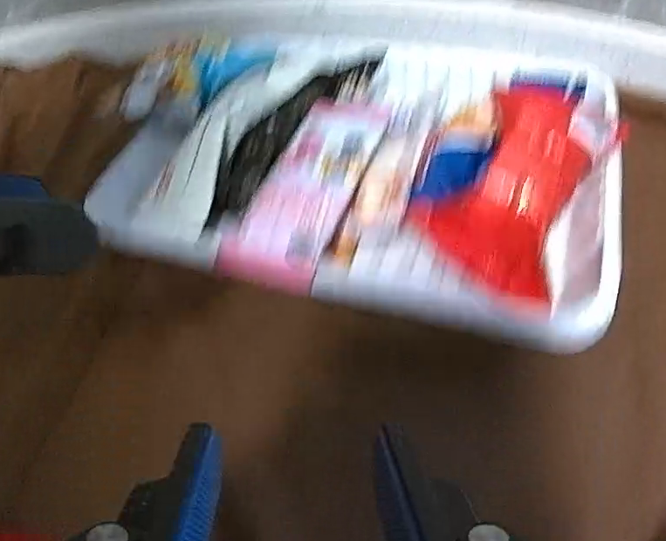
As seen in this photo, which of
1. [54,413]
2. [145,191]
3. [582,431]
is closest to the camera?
[582,431]

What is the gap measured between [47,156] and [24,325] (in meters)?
0.166

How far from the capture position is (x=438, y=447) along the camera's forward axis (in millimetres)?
199

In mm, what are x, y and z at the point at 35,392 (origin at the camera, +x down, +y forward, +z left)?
(63, 241, 154)

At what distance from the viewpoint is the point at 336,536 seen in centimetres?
18.4

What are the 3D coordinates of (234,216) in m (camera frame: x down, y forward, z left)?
(-0.026, 0.258, 0.048)

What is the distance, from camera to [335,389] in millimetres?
223

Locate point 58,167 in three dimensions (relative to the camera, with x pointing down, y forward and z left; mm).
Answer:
(-80, 360, 205)

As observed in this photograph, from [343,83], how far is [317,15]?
81 millimetres

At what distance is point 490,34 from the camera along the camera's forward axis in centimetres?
30.4

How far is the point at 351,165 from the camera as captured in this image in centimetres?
25.5

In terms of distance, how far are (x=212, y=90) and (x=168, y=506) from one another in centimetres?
26.6

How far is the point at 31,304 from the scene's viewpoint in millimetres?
280

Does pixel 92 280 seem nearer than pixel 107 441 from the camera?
No

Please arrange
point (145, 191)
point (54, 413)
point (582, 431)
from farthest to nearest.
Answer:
point (145, 191) → point (54, 413) → point (582, 431)

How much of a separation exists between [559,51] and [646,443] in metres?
0.232

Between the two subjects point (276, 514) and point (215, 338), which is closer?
point (276, 514)

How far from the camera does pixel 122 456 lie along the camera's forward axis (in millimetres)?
215

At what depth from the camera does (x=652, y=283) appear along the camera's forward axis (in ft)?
0.712

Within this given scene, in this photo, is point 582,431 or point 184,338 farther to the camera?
point 184,338

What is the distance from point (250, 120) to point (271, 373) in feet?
0.478

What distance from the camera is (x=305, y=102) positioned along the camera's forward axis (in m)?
0.297

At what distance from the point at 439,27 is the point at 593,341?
21.8 centimetres
